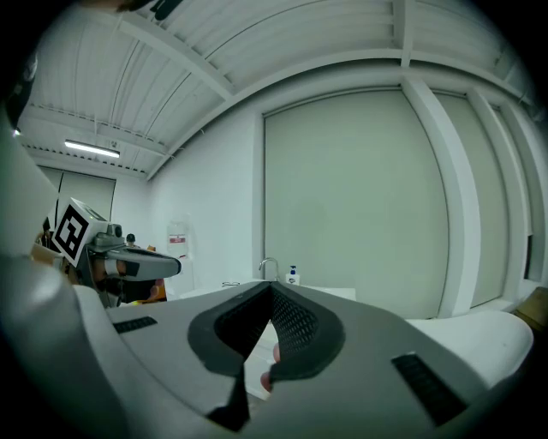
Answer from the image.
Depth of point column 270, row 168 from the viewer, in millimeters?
about 1226 millimeters
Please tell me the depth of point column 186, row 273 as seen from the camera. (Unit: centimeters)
about 142.4 centimeters
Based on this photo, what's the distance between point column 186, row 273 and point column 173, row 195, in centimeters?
about 143.4 centimeters
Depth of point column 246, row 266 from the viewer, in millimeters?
about 1073 millimeters
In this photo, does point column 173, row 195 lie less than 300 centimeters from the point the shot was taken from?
yes
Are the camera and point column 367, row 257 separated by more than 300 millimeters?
yes
